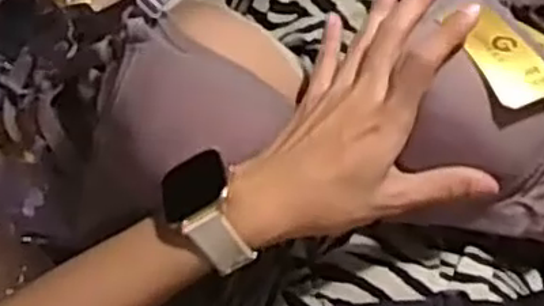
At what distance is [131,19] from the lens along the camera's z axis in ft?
1.593

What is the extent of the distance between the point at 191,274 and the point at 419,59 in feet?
0.523

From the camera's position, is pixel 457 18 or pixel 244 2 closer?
pixel 457 18

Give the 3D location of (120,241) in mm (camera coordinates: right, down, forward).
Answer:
(-78, 46, 444)

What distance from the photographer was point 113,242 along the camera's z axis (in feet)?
1.458

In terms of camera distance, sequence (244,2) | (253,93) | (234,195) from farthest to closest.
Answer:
(244,2), (253,93), (234,195)

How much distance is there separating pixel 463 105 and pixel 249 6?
20.3 centimetres

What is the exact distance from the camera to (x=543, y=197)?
48.4 centimetres

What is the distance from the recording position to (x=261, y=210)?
43.4cm

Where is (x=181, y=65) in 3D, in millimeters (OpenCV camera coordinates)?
(-50, -48, 477)

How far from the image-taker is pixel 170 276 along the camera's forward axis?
1.426ft

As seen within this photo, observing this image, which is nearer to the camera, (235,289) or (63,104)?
(235,289)

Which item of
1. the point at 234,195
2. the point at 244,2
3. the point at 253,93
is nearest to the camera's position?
the point at 234,195

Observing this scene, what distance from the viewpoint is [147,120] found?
0.480m

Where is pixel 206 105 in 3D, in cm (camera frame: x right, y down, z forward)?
(-3.6, -2.6, 47.4)

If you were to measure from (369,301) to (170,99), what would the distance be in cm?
15.9

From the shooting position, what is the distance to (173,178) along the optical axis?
44.9 cm

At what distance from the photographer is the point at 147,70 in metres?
0.487

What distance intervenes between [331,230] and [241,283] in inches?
3.77

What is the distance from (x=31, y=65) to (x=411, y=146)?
31.9cm

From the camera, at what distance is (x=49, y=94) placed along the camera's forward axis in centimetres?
62.1

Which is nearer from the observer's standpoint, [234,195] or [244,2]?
[234,195]

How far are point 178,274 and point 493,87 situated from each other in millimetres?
187
